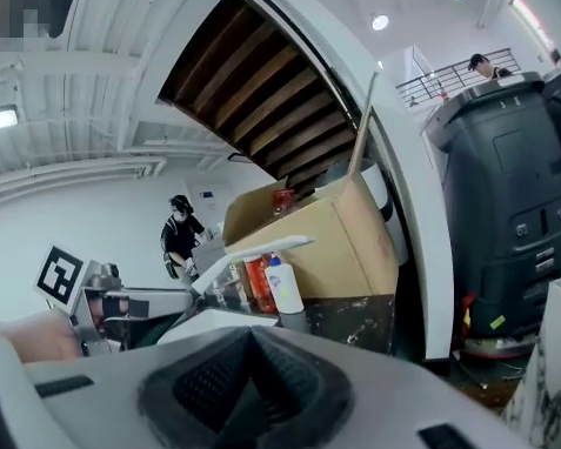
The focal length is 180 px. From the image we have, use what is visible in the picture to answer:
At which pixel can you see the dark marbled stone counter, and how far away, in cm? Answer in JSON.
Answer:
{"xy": [367, 321], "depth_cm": 33.8}

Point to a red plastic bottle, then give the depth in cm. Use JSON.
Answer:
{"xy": [254, 283], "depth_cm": 53.6}

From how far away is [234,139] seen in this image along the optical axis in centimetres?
203.0

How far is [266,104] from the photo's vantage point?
1.698 m

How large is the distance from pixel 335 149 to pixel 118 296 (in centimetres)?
255.1

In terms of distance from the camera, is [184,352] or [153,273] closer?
[184,352]

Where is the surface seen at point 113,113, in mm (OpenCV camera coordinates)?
(-1769, -1300, 1275)

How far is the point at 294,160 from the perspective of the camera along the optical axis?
2.480m

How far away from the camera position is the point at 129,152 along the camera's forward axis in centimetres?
181.4

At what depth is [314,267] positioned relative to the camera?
49.2cm

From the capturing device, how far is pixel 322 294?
0.509 metres

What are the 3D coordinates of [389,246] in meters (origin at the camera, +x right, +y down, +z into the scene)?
(0.413, 0.076, 0.631)

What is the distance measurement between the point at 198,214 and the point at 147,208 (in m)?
0.851

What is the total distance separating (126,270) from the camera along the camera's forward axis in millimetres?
1712

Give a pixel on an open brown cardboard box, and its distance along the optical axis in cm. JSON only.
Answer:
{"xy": [332, 239], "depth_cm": 43.6}

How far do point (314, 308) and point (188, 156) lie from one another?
3.191 m

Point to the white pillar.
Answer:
(422, 222)

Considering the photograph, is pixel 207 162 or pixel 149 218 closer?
pixel 149 218

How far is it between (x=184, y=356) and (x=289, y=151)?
2399 millimetres

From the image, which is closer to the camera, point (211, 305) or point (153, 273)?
point (211, 305)

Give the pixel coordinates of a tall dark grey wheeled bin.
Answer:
(514,203)

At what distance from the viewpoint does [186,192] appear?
2.769 meters

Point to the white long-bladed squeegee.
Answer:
(258, 250)
